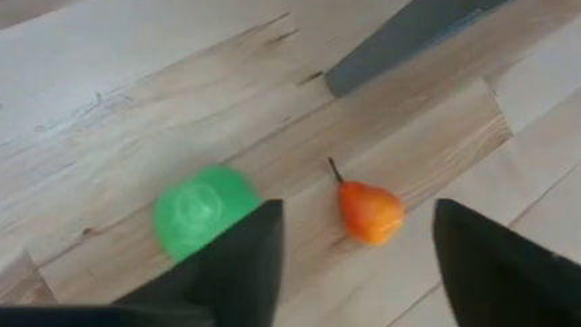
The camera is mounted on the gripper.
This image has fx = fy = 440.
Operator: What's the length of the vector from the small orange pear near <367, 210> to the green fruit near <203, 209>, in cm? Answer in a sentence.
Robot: A straight line from the small orange pear near <367, 210> to the green fruit near <203, 209> would be 7.7 centimetres long.
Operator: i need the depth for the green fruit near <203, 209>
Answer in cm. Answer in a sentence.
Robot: Relative to the camera, the green fruit near <203, 209> sits at a depth of 19.4 centimetres.
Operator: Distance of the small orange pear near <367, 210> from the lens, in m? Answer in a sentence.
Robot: In this image, the depth of the small orange pear near <367, 210> is roughly 0.212 metres.
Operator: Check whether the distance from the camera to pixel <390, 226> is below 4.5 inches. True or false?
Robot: False
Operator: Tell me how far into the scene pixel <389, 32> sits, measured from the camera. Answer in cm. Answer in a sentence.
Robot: The camera is separated from pixel <389, 32> by 16.4 centimetres.
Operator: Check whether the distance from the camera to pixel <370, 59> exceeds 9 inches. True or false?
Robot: False
